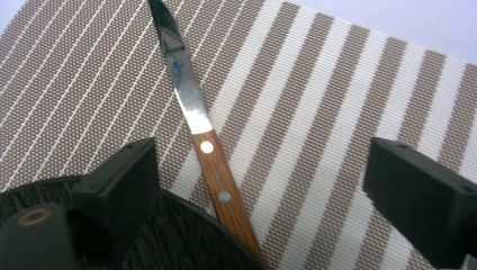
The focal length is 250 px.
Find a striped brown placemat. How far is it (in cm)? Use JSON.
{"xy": [316, 84], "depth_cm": 14.2}
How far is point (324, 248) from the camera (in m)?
0.12
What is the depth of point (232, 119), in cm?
14.0
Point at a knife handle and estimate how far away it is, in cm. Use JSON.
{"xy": [227, 201], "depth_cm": 12.4}
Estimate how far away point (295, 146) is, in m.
0.14
